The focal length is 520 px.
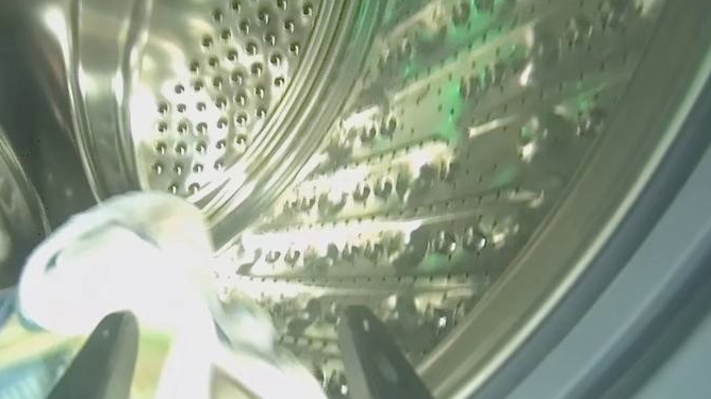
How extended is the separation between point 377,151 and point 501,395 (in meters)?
0.23

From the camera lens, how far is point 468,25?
32.5 cm

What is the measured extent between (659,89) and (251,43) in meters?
0.28

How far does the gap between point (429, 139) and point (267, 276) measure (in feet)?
0.46

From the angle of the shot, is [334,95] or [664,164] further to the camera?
[334,95]

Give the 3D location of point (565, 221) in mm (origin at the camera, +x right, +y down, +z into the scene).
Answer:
(60, 7, 165)

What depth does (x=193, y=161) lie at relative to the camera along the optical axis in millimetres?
378

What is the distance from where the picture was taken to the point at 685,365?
0.416ft

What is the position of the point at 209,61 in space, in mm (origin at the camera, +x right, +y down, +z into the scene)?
(-100, -95, 357)

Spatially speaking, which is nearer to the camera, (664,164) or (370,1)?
(664,164)

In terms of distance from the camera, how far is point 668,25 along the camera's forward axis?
0.489ft

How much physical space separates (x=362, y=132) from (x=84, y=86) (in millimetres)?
185

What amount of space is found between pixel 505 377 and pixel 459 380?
1.4cm

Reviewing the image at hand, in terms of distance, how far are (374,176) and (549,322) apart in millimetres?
216

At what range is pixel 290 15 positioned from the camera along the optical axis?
0.38m

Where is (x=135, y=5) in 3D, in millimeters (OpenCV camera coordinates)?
(-130, -116, 303)

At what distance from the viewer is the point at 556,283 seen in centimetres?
15.7

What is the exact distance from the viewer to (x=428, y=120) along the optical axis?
0.34m

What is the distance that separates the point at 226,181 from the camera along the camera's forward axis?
1.286ft

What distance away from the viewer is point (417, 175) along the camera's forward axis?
337 mm

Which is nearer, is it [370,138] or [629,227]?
[629,227]
